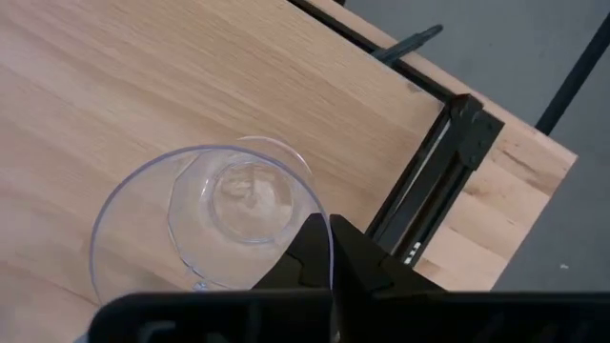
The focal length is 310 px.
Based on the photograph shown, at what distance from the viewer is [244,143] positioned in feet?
0.654

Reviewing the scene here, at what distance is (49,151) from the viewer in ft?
0.631

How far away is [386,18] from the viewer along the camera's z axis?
1.185 m

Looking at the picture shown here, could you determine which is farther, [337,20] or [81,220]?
[337,20]

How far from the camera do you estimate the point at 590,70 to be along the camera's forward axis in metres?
1.255

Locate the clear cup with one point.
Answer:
[214,214]

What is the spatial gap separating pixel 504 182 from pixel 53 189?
0.436 m

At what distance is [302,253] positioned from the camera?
0.075m

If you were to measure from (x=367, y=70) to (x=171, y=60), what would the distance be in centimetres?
12.3

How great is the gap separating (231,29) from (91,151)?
0.383 ft

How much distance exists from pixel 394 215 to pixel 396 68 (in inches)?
7.47

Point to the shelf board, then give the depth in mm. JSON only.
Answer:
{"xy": [143, 77], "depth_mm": 190}

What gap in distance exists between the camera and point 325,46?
0.193 metres

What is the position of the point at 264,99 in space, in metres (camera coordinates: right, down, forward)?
(-0.025, -0.047, 0.197)

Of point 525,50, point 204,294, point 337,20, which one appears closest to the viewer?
point 204,294

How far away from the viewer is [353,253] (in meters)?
0.077

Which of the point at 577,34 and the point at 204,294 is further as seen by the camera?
the point at 577,34

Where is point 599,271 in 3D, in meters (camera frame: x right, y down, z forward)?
(1.318, 0.434, 1.367)

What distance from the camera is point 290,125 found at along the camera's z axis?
20.0cm
